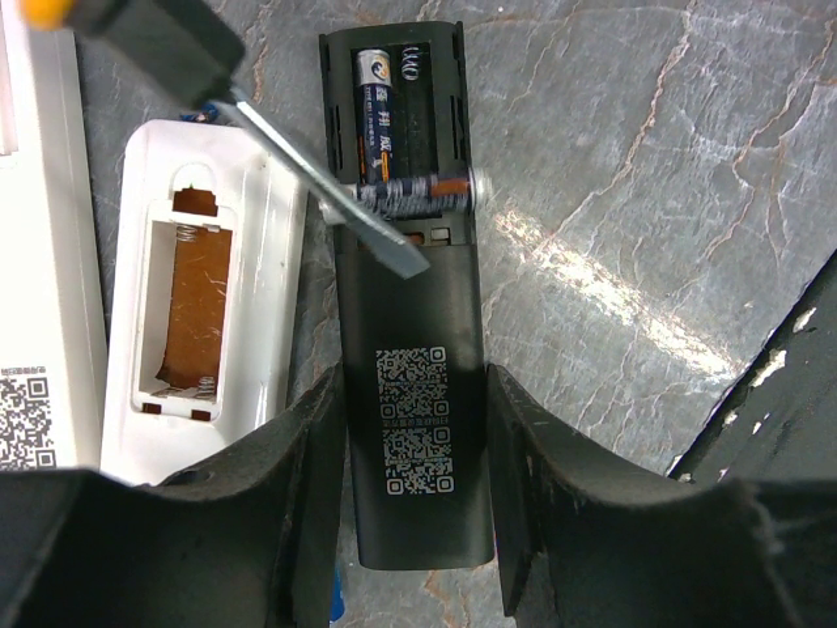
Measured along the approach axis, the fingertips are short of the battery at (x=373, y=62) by 5.6 cm.
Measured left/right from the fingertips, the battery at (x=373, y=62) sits 1.1 cm to the left.
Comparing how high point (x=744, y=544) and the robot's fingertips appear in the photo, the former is lower.
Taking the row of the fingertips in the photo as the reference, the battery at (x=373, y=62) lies above it.
